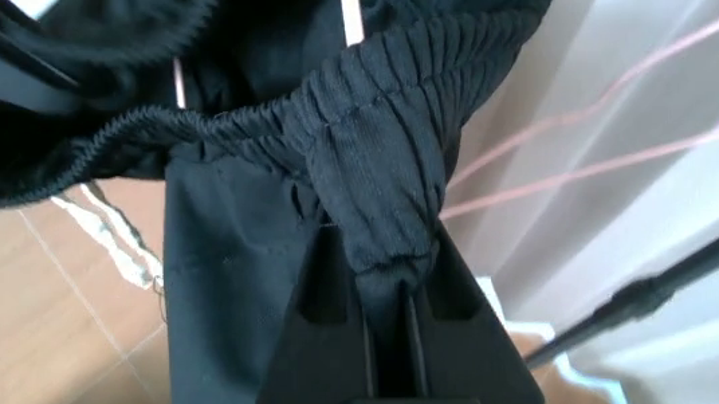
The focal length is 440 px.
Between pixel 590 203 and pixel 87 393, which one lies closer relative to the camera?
pixel 590 203

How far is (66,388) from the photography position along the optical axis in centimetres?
103.0

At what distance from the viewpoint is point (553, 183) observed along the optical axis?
78.7 cm

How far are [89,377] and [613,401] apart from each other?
1.296 metres

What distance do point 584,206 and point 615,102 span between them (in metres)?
0.209

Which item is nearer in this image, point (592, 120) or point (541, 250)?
point (592, 120)

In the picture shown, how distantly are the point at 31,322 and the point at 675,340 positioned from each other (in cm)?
147.9

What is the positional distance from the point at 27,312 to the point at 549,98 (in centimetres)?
134.8

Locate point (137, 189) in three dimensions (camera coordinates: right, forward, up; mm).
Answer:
(-705, 1333, 38)

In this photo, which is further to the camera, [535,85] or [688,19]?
[535,85]

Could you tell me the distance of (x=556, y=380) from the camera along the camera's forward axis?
1112mm

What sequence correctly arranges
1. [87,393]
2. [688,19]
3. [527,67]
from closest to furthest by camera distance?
[688,19] → [527,67] → [87,393]

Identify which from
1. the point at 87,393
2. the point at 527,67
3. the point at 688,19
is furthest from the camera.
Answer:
the point at 87,393

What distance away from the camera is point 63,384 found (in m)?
1.034

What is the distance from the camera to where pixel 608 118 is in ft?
2.112

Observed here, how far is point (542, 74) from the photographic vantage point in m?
0.675

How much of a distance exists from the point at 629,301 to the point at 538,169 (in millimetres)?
396

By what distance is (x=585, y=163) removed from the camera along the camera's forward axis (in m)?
0.717

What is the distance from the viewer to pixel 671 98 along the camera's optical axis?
0.566 meters

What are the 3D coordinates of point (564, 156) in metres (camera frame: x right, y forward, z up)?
(0.339, 0.739, 0.076)

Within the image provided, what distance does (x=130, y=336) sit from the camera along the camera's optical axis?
1.114 m

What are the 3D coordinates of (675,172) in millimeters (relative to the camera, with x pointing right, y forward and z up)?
(436, 618, 41)

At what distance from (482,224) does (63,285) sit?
1.133m
